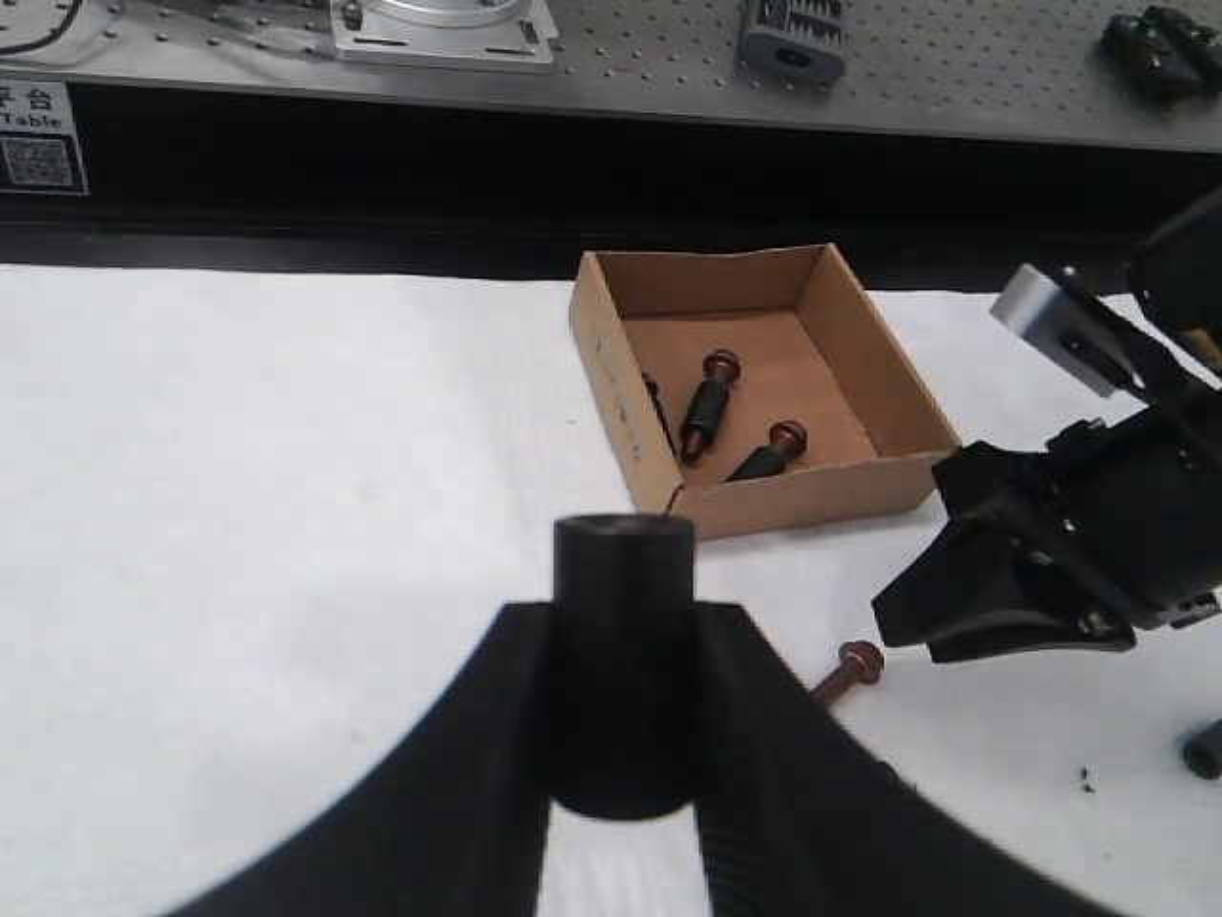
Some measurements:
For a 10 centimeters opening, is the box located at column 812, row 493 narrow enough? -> no
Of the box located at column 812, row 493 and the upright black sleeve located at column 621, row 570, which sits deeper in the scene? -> The box, I'd say.
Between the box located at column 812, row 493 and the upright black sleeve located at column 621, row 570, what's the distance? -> About 333 millimeters.
